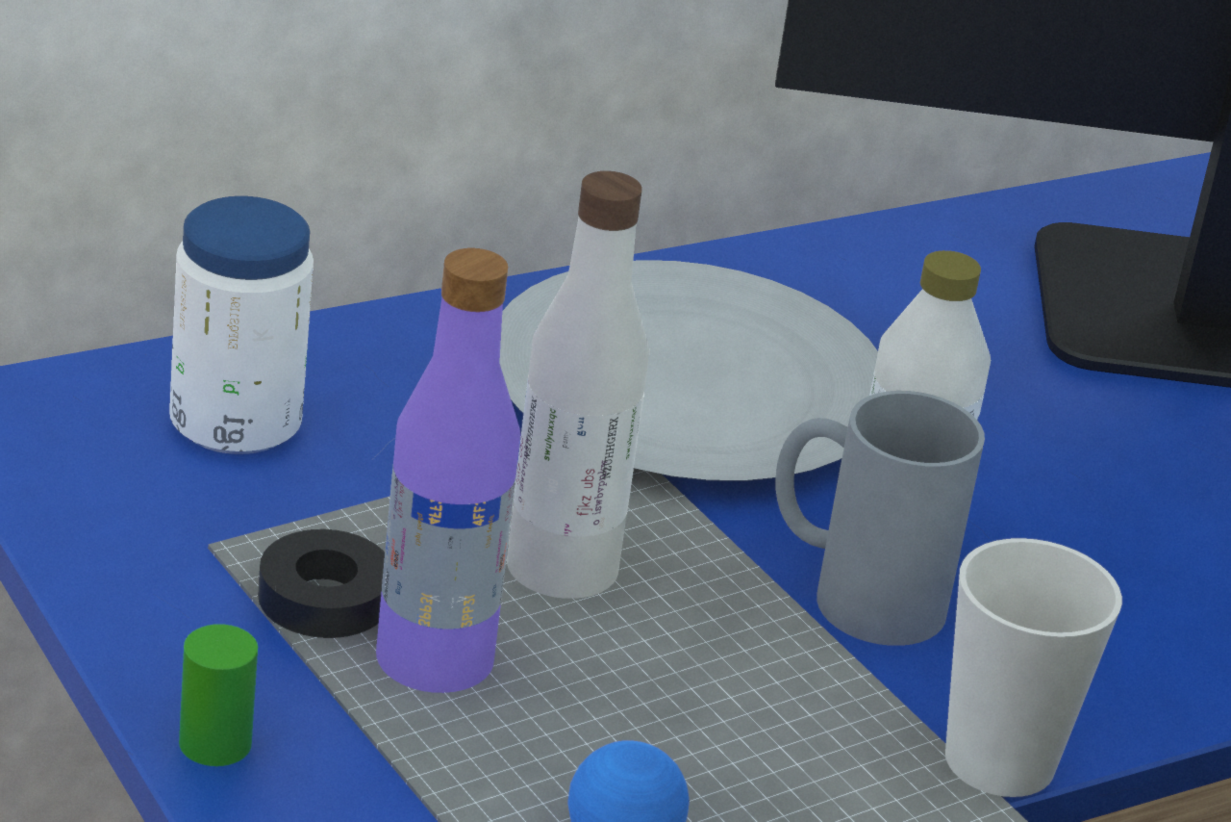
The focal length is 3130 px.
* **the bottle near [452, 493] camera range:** 1.5 m
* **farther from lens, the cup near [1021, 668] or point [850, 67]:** point [850, 67]
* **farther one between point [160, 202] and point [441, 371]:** point [160, 202]
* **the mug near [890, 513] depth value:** 1.6 m
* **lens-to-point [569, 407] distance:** 1.6 m
